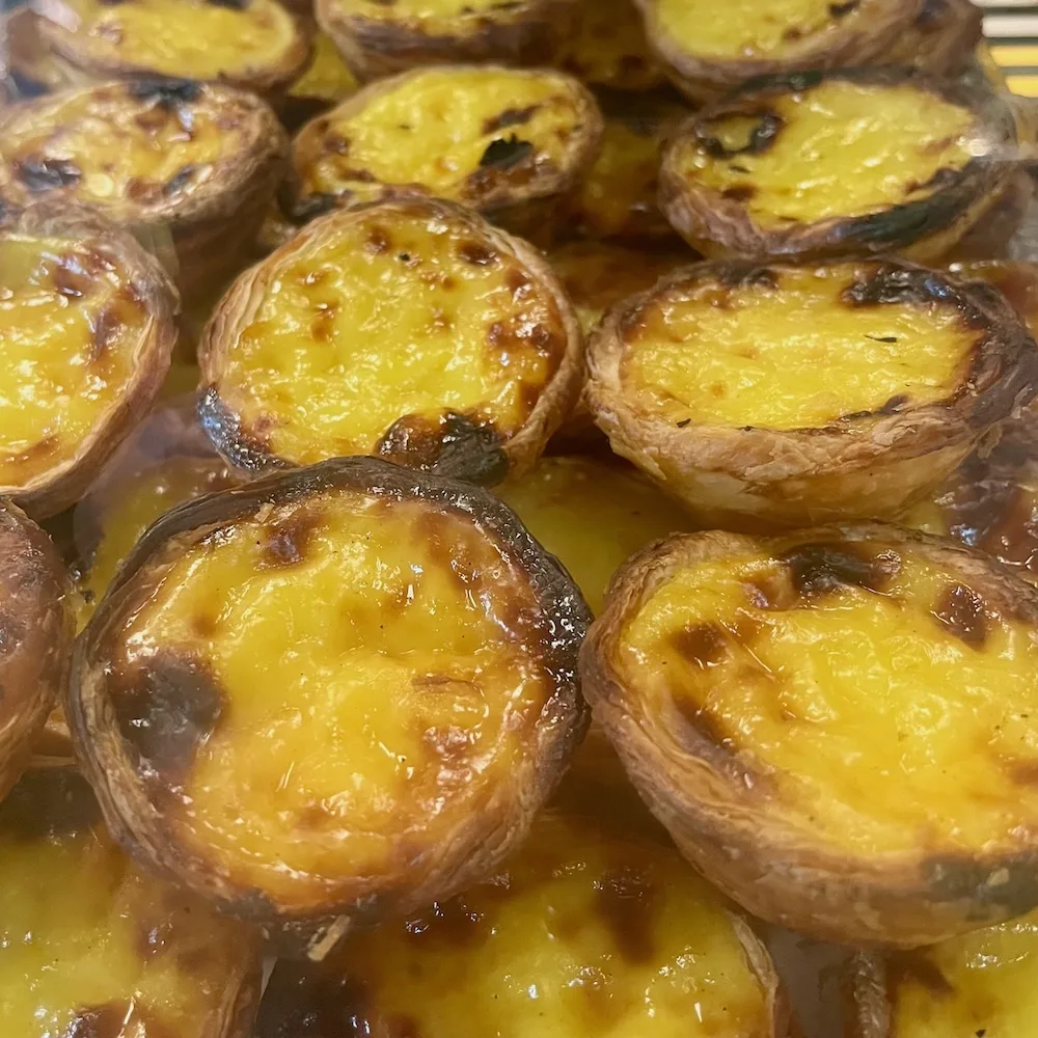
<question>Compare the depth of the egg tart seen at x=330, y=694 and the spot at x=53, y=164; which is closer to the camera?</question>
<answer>the egg tart seen at x=330, y=694</answer>
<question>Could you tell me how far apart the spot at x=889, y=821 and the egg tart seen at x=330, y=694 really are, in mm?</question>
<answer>79 millimeters</answer>
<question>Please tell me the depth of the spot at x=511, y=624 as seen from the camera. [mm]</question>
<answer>238 millimeters</answer>
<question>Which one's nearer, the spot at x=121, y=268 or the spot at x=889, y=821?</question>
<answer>the spot at x=889, y=821</answer>
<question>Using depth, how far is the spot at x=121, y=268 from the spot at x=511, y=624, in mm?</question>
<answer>112 millimeters</answer>
